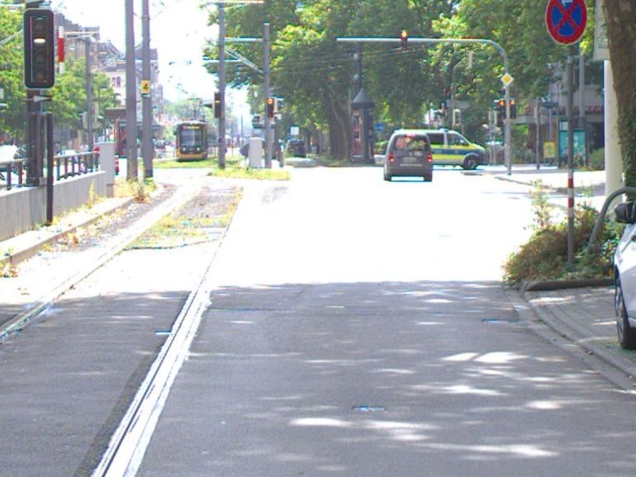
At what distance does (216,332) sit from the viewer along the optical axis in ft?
75.7

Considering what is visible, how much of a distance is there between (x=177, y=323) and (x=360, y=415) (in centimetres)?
832

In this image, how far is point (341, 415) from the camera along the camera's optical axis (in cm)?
1606

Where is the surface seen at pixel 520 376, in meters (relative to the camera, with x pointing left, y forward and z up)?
(-1.31, 18.78, -0.89)

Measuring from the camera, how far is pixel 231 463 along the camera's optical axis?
44.8 feet

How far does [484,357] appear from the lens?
20.4m

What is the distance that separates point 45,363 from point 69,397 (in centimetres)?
287

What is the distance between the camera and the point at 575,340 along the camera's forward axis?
2213 centimetres

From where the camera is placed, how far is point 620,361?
20296 mm

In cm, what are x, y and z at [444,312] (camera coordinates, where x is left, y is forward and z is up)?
(-115, 2603, -66)

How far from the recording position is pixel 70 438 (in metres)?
14.8

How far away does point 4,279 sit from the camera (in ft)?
101

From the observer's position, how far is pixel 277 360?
20.3m

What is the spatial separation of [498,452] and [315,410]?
7.29 feet

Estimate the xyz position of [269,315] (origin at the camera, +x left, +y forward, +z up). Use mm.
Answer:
(426, 25459, -673)

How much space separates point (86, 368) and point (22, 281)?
11.7 metres

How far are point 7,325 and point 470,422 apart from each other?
9050 millimetres
